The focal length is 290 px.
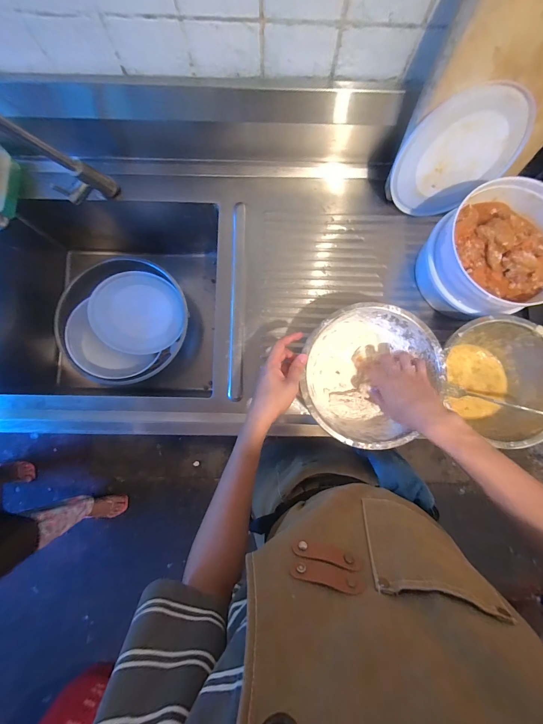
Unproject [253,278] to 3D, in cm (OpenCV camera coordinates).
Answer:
(-3.6, -16.8, 58.6)

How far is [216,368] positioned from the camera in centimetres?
56.7

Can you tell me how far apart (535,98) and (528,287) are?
27.7 centimetres

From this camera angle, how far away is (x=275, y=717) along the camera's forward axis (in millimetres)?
176

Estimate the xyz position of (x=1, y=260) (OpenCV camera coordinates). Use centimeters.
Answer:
(-56.4, -21.2, 60.7)

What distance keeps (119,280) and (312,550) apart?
66.9cm

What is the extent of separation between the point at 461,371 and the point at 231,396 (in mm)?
449

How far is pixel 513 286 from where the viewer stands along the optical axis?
0.496 meters

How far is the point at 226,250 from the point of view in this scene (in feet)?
1.952

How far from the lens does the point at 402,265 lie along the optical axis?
0.597 metres

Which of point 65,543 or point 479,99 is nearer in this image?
point 479,99

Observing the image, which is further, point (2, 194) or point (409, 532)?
point (2, 194)

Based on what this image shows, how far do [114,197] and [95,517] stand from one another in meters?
1.352

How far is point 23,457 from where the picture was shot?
136.4 centimetres

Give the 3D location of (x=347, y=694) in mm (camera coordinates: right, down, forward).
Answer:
(48, 210, 184)

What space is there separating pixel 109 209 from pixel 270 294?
1.762 ft

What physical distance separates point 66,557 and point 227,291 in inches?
60.69

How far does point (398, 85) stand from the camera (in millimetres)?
479

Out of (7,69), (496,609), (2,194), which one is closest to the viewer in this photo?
(496,609)

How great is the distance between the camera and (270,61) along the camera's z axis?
45.2 cm

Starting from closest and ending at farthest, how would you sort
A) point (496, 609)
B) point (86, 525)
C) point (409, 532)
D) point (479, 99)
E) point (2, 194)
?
point (496, 609) → point (409, 532) → point (479, 99) → point (2, 194) → point (86, 525)

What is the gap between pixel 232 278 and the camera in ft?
1.932

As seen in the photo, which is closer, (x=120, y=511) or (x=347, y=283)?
(x=347, y=283)
